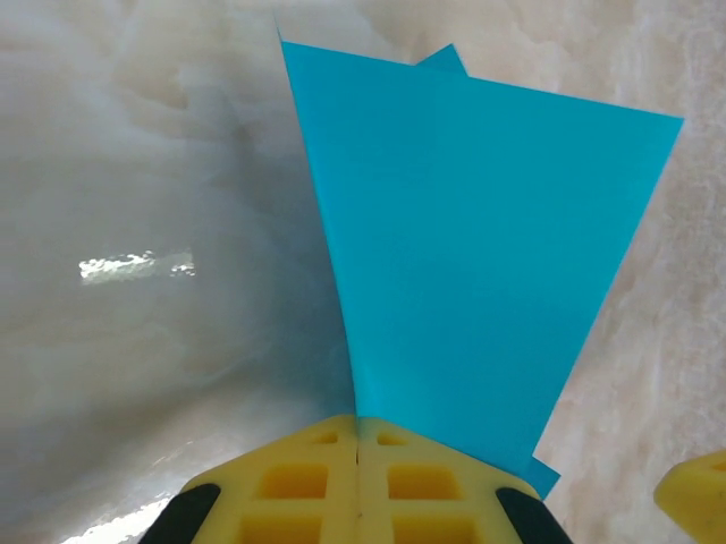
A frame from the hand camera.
<question>Let me know the depth of the point at (176, 439). Use a full sentence.</question>
<answer>The point at (176, 439) has a depth from the camera of 101 mm.</answer>
<question>Can you tell if the point at (186, 156) is closer to the camera than the point at (324, 353)? True or false?</question>
<answer>true</answer>
<question>What's the depth to the point at (102, 363)? Use a full sentence.</question>
<answer>In camera coordinates, the point at (102, 363) has a depth of 91 mm.</answer>
<question>How much more distant from the viewpoint is the point at (718, 339) than the point at (210, 326)? Use a full sentence.</question>
<answer>Measured from the camera, the point at (718, 339) sits behind the point at (210, 326) by 274 mm.</answer>
